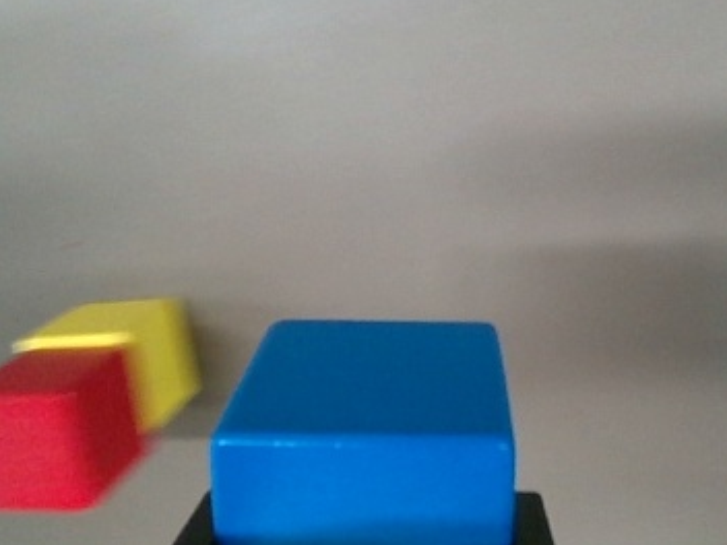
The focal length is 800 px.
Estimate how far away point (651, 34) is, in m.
0.32
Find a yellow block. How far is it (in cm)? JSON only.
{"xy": [147, 327], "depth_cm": 35.7}
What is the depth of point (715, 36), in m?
0.31
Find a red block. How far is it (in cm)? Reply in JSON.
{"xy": [46, 438], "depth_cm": 29.1}
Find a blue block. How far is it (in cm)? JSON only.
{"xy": [364, 461], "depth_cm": 12.8}
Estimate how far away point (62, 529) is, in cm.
42.8
